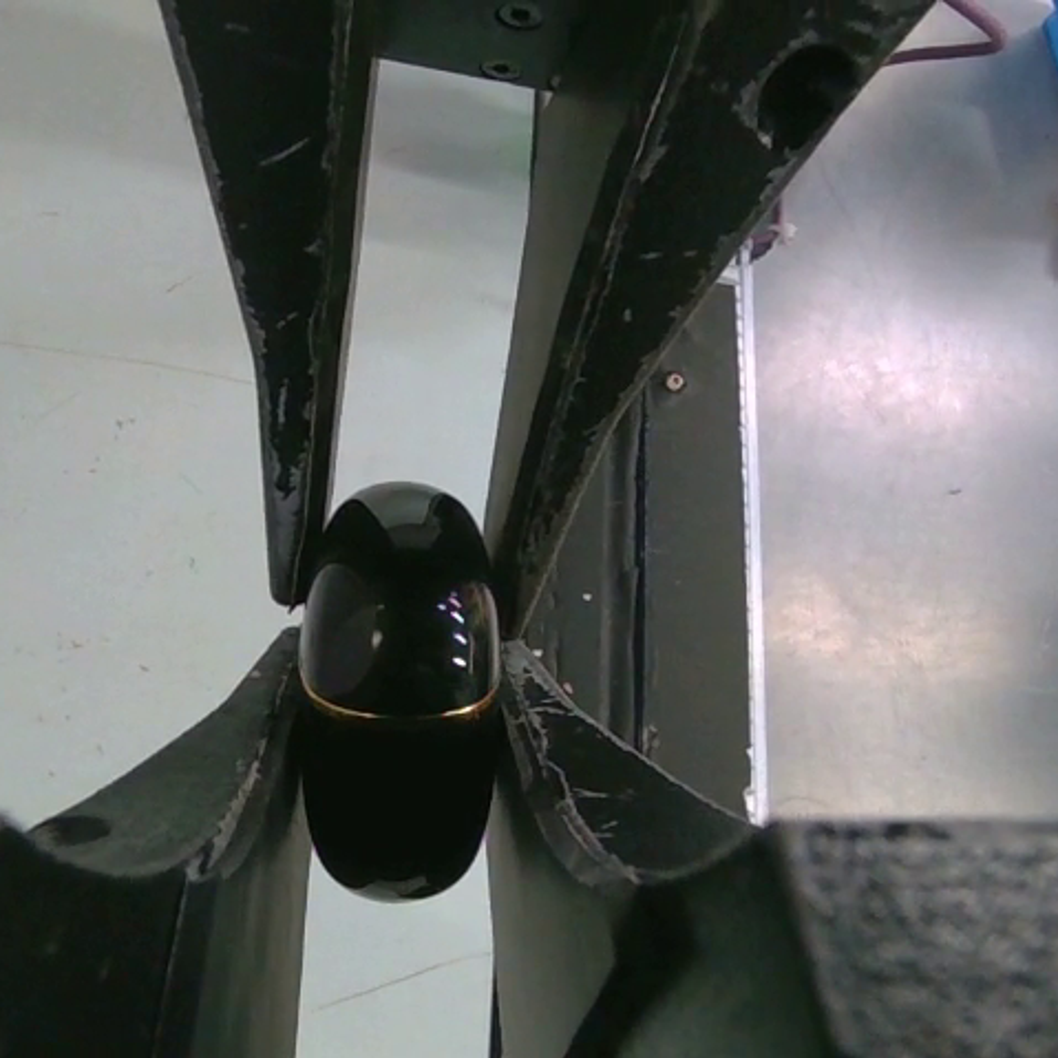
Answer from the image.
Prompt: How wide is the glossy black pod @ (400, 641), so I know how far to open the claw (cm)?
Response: Approximately 2.1 cm.

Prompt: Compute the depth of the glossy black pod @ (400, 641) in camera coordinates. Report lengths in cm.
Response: Approximately 10.4 cm.

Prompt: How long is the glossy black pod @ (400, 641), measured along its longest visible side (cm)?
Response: Approximately 5.0 cm.

